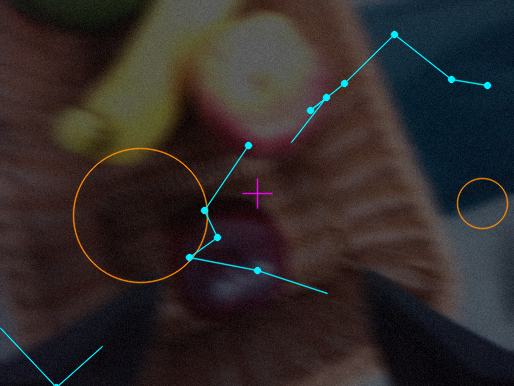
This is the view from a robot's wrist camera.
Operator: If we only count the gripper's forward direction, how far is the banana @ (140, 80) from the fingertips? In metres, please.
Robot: 0.080
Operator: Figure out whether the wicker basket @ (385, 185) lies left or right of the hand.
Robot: right
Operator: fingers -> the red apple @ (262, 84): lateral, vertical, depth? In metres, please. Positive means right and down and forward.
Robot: [-0.001, -0.059, 0.077]
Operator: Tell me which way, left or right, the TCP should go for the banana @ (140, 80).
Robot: left
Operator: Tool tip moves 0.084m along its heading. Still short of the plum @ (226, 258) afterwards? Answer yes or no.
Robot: No.
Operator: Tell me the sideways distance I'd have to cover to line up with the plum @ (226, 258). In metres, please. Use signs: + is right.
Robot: -0.017
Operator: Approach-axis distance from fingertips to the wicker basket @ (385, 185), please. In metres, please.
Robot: 0.083
